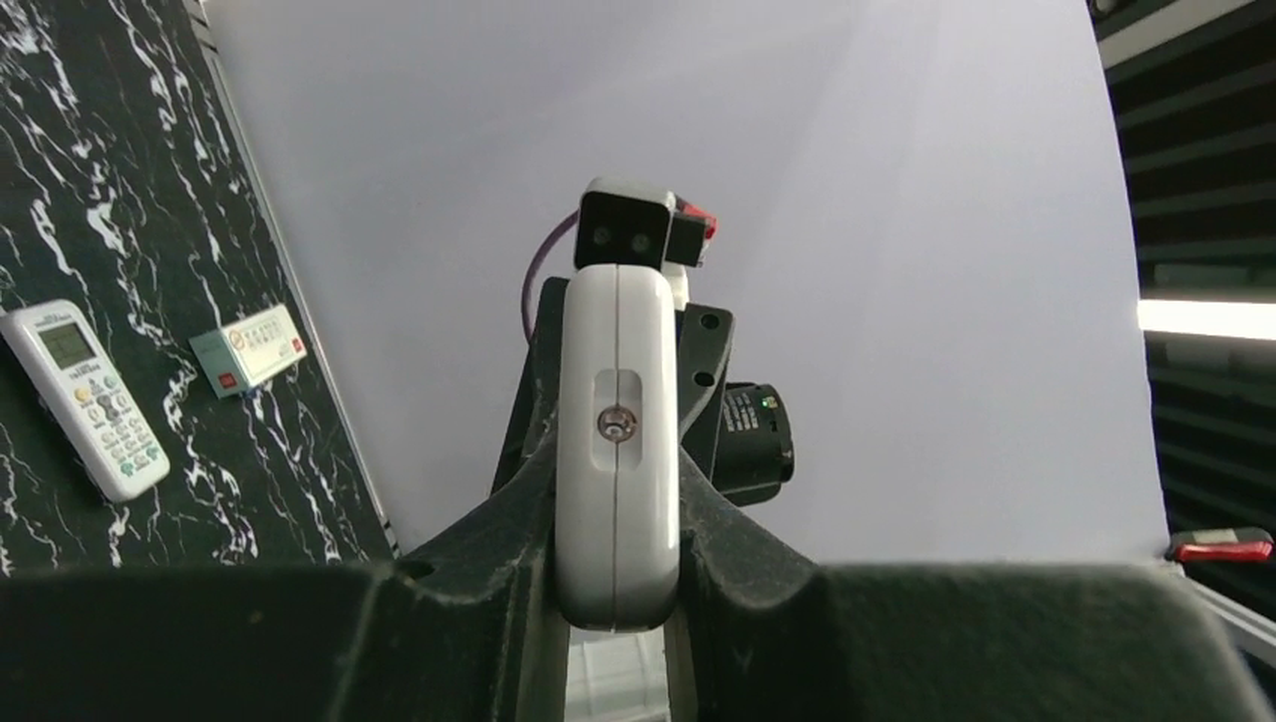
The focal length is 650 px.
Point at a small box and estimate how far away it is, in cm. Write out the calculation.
Location: (255, 346)
Edges: (237, 323), (265, 381)
Span in pixels = √((265 - 237)² + (381 - 323)²) = 64 px
True span ≈ 5.6 cm
Depth = focal length × true span / span in pixels = 650 × 5.6 / 64 = 56.9 cm
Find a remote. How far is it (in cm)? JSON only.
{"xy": [45, 330], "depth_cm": 39.5}
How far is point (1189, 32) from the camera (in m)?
1.86
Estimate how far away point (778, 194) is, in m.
0.77
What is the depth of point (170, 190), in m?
0.58
